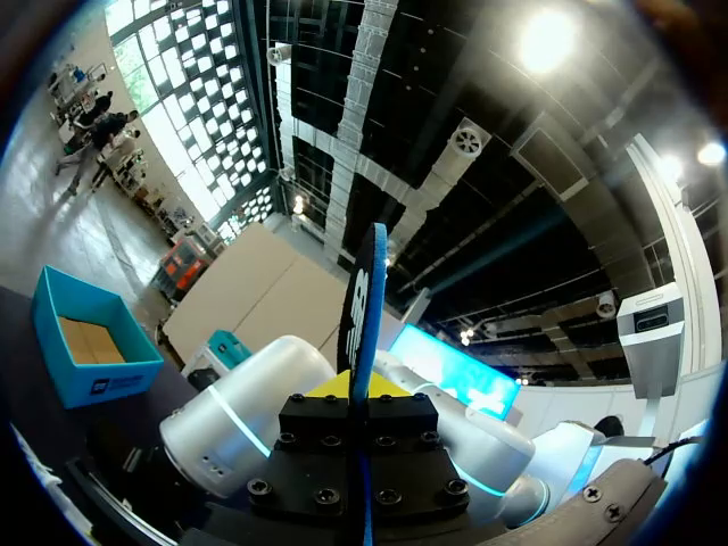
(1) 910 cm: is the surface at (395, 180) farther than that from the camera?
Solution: Nope
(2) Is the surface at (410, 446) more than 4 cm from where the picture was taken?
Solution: Yep
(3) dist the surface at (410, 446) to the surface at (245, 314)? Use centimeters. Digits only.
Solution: 238
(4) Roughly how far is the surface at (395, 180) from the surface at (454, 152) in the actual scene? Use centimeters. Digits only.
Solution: 185
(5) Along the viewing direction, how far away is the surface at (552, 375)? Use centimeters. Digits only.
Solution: 627
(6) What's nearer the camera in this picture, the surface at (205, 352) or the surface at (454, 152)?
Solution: surface at (205, 352)
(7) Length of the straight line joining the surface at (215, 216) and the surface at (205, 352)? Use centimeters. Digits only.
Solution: 752
